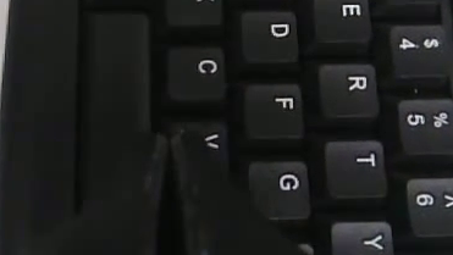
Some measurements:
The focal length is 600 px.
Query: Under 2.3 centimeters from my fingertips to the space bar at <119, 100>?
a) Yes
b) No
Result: b
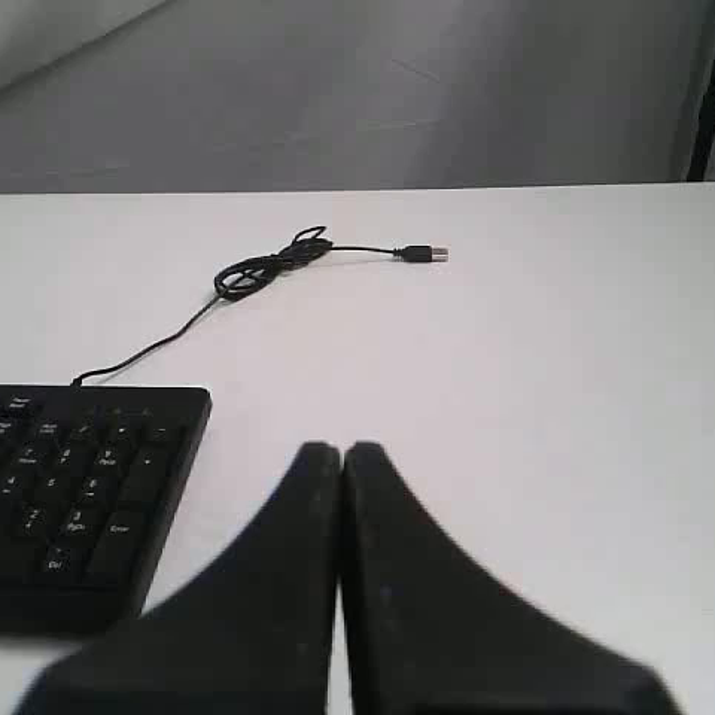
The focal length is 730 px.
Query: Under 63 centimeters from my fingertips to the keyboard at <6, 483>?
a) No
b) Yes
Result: b
